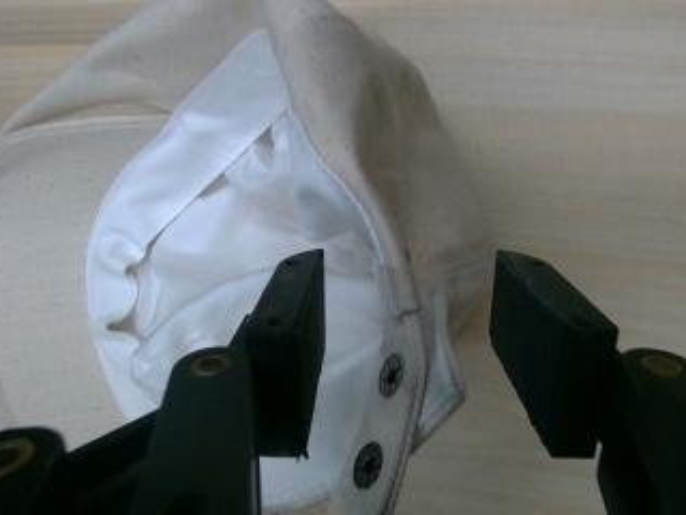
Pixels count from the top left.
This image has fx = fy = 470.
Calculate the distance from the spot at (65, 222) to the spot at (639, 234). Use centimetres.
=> 26.9
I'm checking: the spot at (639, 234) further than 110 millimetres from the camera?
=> yep
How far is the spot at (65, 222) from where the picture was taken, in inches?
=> 9.8
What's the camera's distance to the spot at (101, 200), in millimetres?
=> 239
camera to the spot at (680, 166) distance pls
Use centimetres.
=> 16.4
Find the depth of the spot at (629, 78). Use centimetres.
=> 17.0
